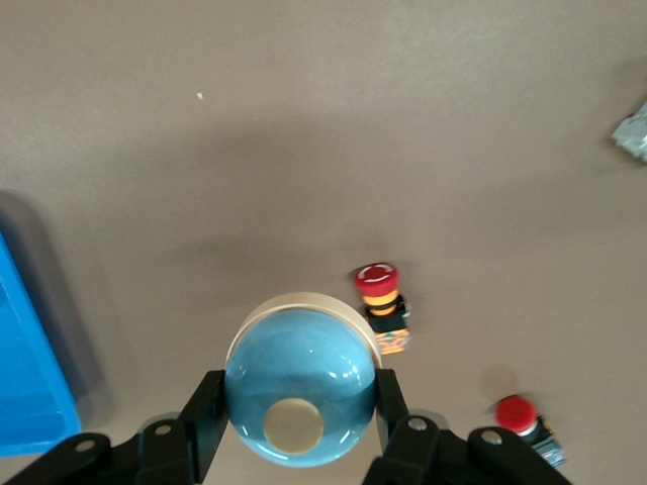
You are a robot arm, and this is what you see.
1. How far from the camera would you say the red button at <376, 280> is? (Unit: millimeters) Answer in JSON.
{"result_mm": 328}
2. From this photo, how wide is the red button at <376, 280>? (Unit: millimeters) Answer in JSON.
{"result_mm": 36}
